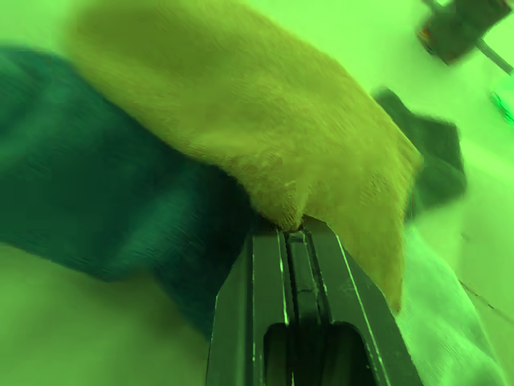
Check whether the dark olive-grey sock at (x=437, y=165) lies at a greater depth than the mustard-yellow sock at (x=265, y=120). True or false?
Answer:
true
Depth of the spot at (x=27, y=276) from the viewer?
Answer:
95mm
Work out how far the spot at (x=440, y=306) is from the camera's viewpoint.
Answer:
154mm
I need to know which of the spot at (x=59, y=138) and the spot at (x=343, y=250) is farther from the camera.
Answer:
the spot at (x=59, y=138)
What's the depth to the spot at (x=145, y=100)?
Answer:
108mm
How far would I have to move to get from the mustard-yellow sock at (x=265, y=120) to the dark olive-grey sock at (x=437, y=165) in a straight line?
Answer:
178mm
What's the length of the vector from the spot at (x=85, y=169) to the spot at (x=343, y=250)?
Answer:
85mm
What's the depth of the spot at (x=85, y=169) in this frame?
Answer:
104mm
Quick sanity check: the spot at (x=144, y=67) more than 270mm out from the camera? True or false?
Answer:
false
